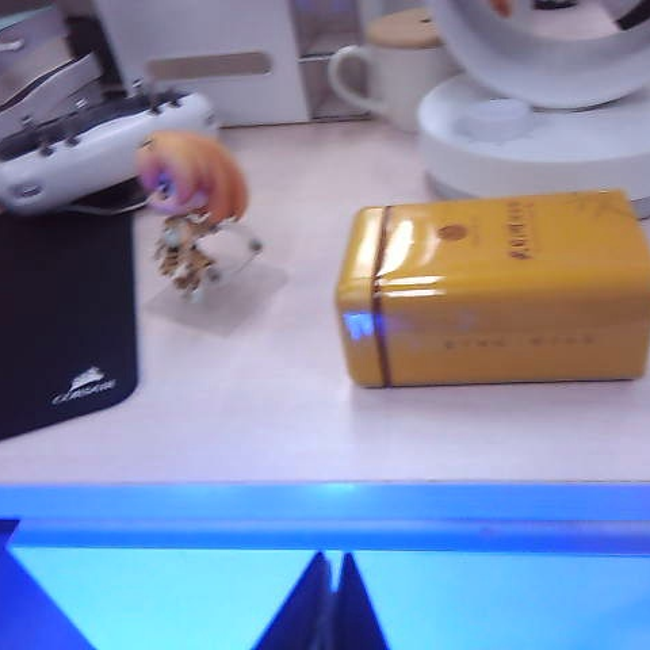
> From the point of view of a person staring straight into this camera, is the fan toward their right or left?
left
> Suppose you trimmed away the right half of the picture. Would most of the fan remain?
no
> After turning this image 90 degrees to the right, is the yellow tin near 497,287 in the bottom or top half?
bottom
> If the photo were rotated a quarter turn counterclockwise, would the yellow tin near 497,287 end up nearer the top or bottom?
top
